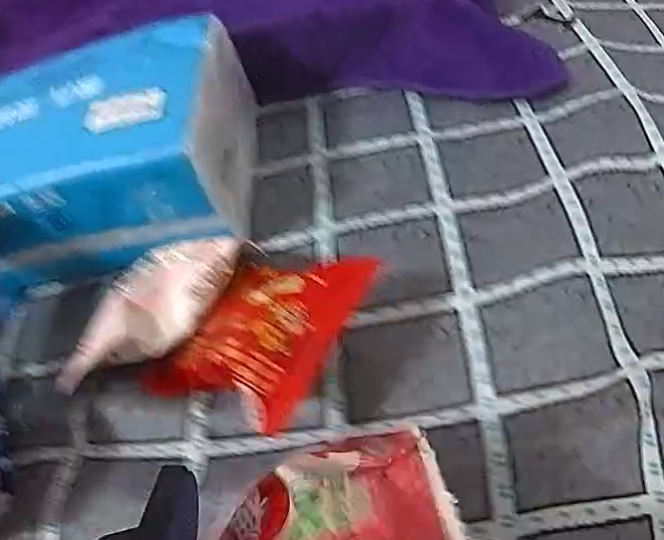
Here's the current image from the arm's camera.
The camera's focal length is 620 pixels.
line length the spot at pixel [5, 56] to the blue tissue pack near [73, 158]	28.0 cm
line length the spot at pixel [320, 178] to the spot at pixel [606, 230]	10.7 cm
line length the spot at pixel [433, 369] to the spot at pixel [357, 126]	11.7 cm
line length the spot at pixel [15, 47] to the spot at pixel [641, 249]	42.4 cm
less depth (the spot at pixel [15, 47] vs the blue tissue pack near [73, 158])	The blue tissue pack near [73, 158]
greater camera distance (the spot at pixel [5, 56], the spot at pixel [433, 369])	The spot at pixel [5, 56]
